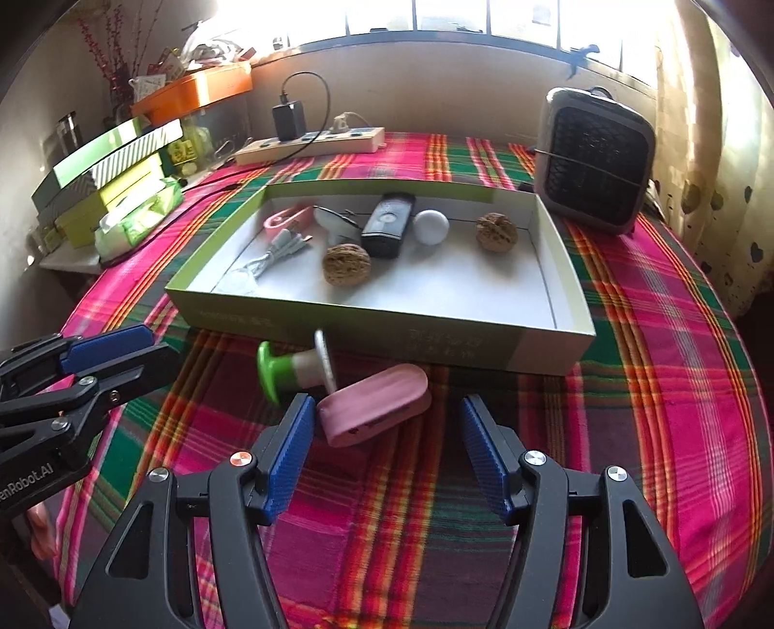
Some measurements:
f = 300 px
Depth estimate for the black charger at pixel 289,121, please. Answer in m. 0.376
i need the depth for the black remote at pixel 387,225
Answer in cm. 19.1
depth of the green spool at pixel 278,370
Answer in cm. 12.3
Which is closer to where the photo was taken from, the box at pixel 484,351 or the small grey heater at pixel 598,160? box
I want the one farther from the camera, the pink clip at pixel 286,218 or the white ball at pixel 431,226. pink clip
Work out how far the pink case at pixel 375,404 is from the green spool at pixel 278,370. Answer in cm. 4.5
